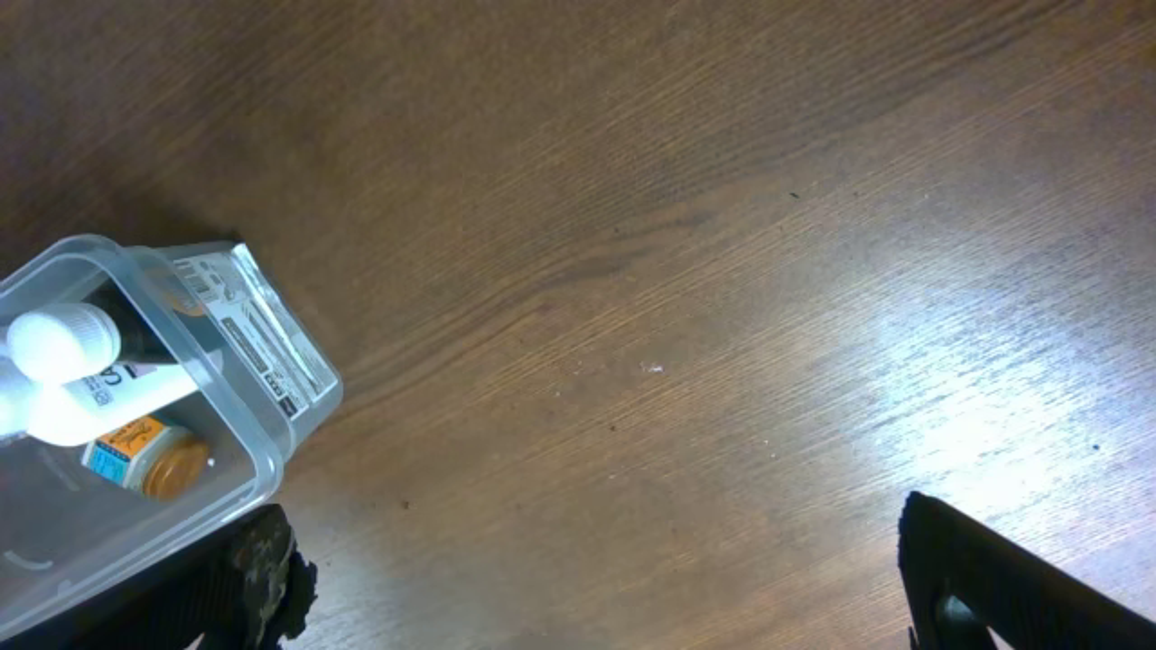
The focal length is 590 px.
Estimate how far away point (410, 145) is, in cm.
30.9
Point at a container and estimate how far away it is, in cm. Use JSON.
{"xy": [85, 531], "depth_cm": 39.0}
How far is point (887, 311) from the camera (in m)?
0.312
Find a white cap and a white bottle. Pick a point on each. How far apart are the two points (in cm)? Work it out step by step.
White cap: at (65, 334), depth ≈ 22.3 cm
White bottle: at (65, 414), depth ≈ 24.9 cm
Gap across the image ≈ 4.2 cm
Depth gap = 24.9 − 22.3 = 2.6 cm
Total distance = √(gap across the image² + depth gap²) = √(4.2² + 2.6²) = 4.9 cm
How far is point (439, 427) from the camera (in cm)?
35.0
